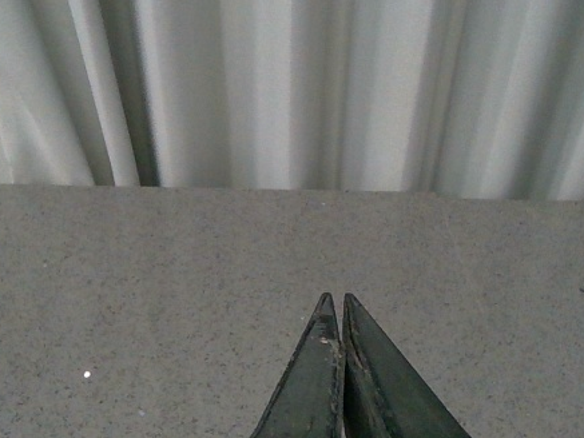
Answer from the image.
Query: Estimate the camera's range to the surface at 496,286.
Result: 0.509m.
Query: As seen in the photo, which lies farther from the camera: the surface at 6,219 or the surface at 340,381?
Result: The surface at 6,219.
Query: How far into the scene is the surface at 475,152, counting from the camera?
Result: 0.633m.
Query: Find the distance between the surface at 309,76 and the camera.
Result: 0.574m.
